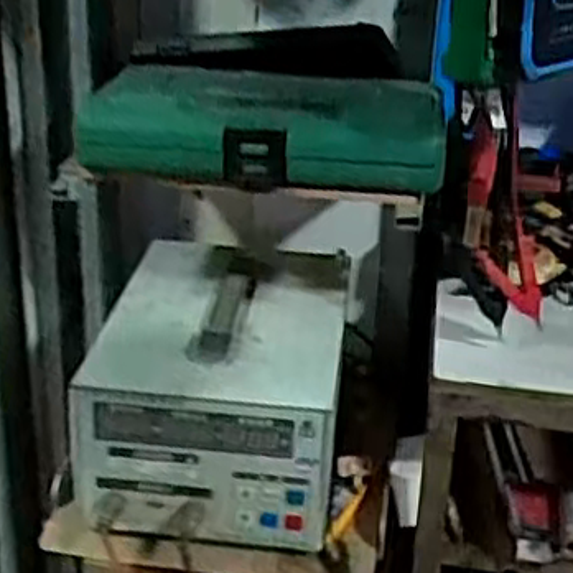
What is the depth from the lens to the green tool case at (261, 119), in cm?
85.3
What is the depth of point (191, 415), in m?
0.873
